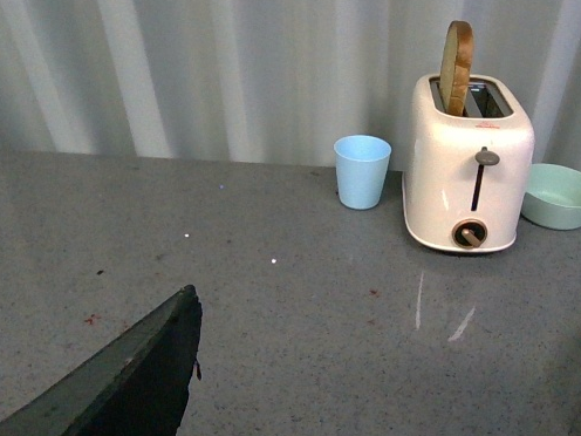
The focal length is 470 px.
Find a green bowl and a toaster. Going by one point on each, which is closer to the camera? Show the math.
Green bowl: pixel (565, 209), depth ≈ 60.9 cm
Toaster: pixel (465, 174), depth ≈ 50.8 cm
Depths: 50.8 < 60.9
Closer: toaster
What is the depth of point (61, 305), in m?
0.479
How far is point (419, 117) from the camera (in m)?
0.548
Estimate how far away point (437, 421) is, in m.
0.383
